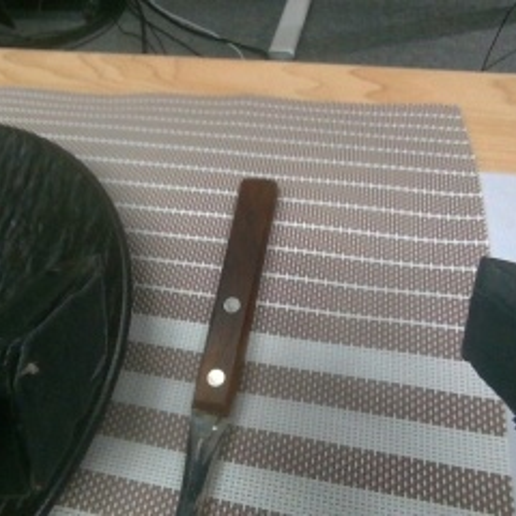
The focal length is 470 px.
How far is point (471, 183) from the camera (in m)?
0.199
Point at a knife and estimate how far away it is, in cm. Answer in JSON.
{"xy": [218, 381], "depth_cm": 15.4}
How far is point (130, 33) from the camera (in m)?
1.413
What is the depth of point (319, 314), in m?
0.172
